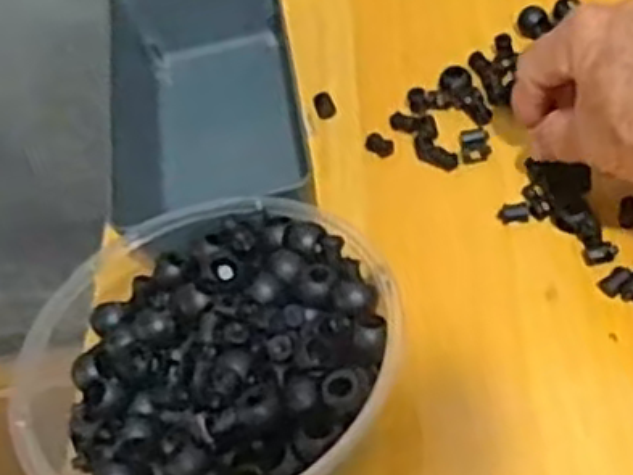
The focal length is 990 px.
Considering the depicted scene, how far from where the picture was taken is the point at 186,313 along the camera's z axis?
40.9 centimetres

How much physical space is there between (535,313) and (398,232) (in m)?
0.08

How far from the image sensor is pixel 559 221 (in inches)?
17.97

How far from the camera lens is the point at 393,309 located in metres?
0.39

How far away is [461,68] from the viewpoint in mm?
531

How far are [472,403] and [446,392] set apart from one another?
1.3 centimetres

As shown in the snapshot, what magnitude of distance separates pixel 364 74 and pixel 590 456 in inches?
10.23

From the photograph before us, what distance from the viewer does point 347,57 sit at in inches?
22.49

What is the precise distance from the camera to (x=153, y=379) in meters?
0.41

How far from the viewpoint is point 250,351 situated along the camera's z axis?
1.287 feet

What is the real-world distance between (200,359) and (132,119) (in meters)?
0.18

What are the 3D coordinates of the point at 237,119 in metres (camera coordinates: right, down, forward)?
(-0.044, -0.071, 0.618)

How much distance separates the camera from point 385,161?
51.0 centimetres

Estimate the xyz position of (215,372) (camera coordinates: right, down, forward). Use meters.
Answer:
(-0.035, 0.050, 0.391)

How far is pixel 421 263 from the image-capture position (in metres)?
0.47

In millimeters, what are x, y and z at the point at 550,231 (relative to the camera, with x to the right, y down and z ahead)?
(110, -3, 456)

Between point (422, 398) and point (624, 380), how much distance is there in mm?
86
